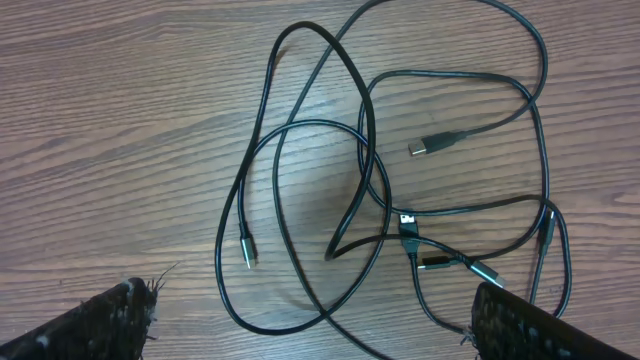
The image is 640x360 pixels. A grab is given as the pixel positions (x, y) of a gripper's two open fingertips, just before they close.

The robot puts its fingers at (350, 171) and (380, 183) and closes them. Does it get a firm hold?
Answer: Yes

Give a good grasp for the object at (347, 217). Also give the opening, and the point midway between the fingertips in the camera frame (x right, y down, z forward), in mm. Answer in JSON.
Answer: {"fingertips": [[346, 176], [381, 186]], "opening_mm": 33, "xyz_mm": [42, 3, 298]}

